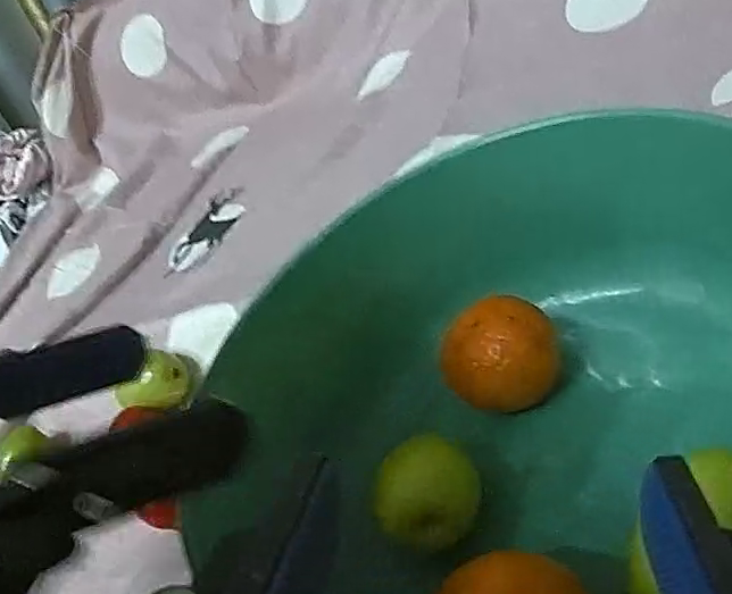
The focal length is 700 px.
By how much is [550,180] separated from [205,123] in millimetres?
549

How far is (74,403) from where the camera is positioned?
437mm

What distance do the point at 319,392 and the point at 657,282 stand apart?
13.4 cm

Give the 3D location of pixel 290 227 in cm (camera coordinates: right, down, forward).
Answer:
(-5.1, -4.6, 46.1)

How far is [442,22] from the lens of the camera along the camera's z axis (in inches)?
21.58

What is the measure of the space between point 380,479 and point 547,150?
0.13 metres

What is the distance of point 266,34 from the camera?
2.122 feet

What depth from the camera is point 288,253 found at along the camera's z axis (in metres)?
0.44

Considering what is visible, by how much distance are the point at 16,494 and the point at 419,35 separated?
53.0cm

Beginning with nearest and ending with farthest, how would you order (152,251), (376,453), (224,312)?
1. (376,453)
2. (224,312)
3. (152,251)

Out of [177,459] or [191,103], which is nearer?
[177,459]

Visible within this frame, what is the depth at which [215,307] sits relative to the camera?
0.38 meters

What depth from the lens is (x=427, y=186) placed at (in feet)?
0.87

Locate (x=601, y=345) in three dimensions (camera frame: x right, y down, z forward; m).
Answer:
(0.087, 0.018, 0.249)

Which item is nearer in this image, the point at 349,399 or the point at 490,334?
the point at 490,334

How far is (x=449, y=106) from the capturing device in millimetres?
474

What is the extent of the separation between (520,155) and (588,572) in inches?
5.93

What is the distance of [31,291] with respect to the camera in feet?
2.14

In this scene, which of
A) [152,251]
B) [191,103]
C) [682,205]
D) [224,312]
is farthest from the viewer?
[191,103]

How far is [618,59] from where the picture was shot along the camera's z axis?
412 mm

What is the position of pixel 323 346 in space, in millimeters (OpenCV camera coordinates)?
(-16, 19, 264)

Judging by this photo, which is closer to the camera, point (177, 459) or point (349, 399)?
point (177, 459)

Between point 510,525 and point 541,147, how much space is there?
136 mm
